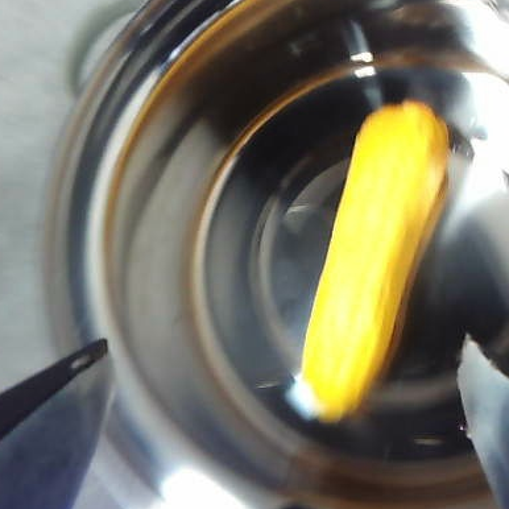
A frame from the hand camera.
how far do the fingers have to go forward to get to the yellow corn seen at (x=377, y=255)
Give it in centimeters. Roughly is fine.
about 10 cm
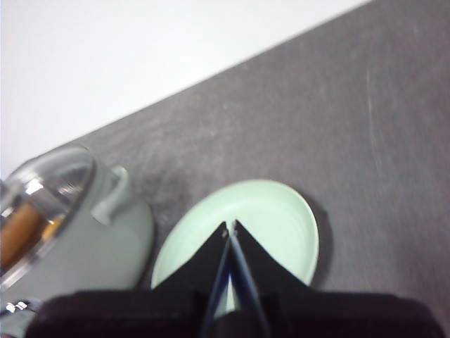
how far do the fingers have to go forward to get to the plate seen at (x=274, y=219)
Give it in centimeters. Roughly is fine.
about 21 cm
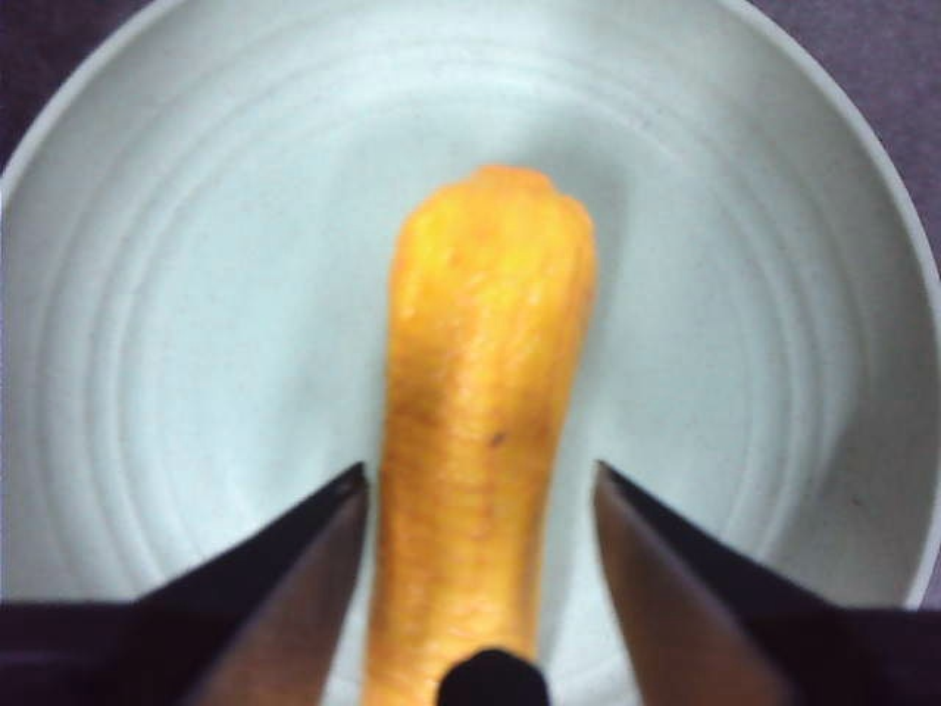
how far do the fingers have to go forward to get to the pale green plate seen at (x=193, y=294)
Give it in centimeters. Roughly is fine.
about 3 cm
